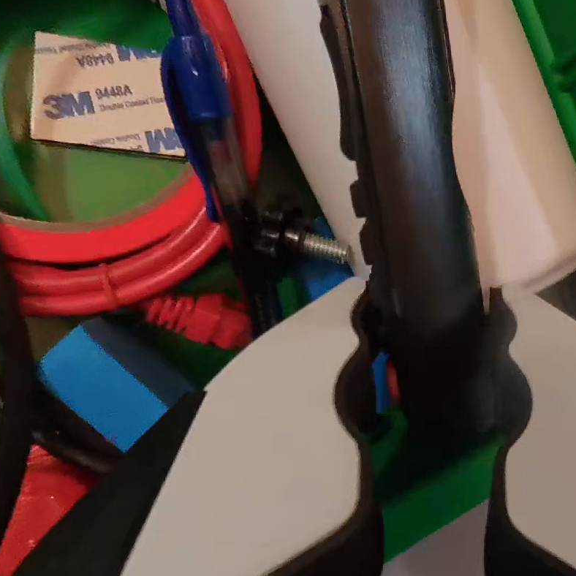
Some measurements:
how far apart the spot at x=575, y=52 and the spot at x=468, y=356
[centimetres]
Around 9.4 cm

Estimate the distance from the camera to the spot at x=575, y=52. [centimetres]
Around 14.8 cm

In this picture, how far from the camera is the spot at x=14, y=90 in centimetres?
Around 20.5 cm

Which one is closer up, the spot at x=446, y=476 or the spot at x=451, y=243?
The spot at x=451, y=243

What's the spatial distance between the spot at x=14, y=90 and the spot at x=442, y=327 in centimetres?
Around 15.3 cm

Estimate depth: the spot at x=442, y=327. [centimetres]
Around 11.2 cm

What's the depth to the spot at x=468, y=356 in centimetres?
Around 11.4 cm

